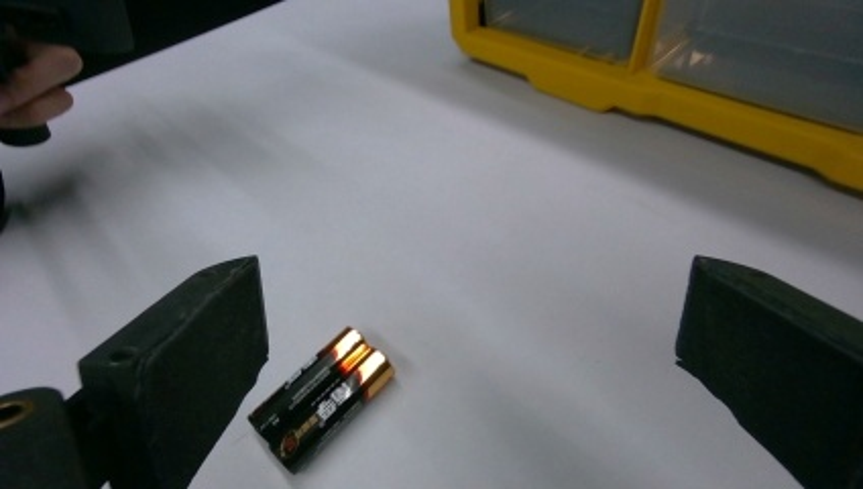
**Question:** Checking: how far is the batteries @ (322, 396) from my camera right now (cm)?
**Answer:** about 15.7 centimetres

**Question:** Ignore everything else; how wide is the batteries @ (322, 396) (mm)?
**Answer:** about 24 millimetres

